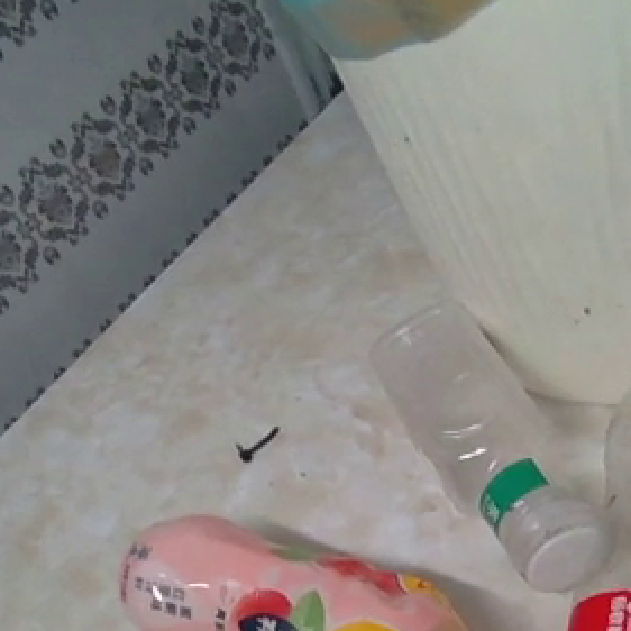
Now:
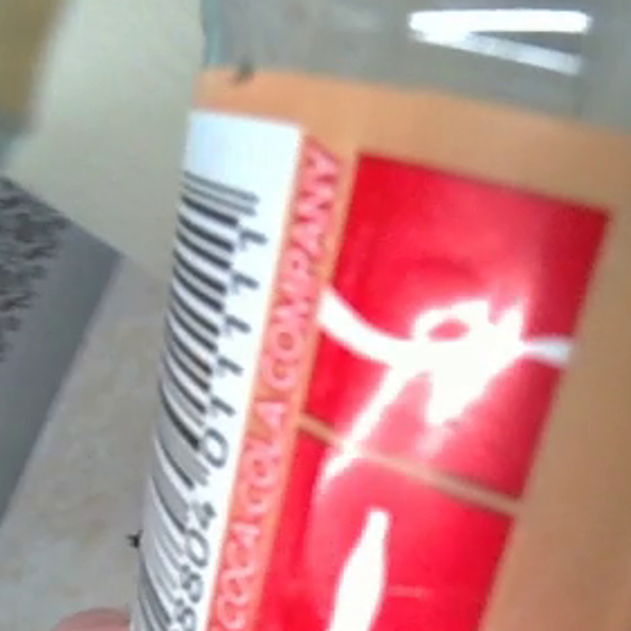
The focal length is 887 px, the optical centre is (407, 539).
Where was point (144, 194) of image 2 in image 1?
[498, 144]
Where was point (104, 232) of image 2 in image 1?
[414, 155]
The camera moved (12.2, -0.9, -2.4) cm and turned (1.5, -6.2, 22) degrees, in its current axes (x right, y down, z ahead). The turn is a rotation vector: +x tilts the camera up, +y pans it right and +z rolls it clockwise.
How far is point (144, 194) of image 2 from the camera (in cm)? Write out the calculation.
Same point in image 1: (498, 144)
Lens distortion: small
With the camera's turn undone = (498, 144) rotated by (-1.5, 6.2, -22) degrees = (441, 145)
Parallax in x = 441 - 144 = 297 px
Pixels from centre = 441 - 407 = 34 px
Depth = (focal length * move right - pixels from centre * move ahead) / parallax = (887 * 12.2 - 34 * (-2.4)) / 297 = (10821.4 - (-81.6)) / 297 = 10903 / 297 = 36.7 cm
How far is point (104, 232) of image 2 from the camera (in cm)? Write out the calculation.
Same point in image 1: (414, 155)
Lens distortion: small
With the camera's turn undone = (414, 155) rotated by (-1.5, 6.2, -22) degrees = (369, 189)
Parallax in x = 369 - 104 = 265 px
Pixels from centre = 369 - 407 = -38 px
Depth = (focal length * move right - pixels from centre * move ahead) / parallax = (887 * 12.2 - (-38) * (-2.4)) / 265 = (10821.4 - 91.2) / 265 = 10730.2 / 265 = 40.5 cm
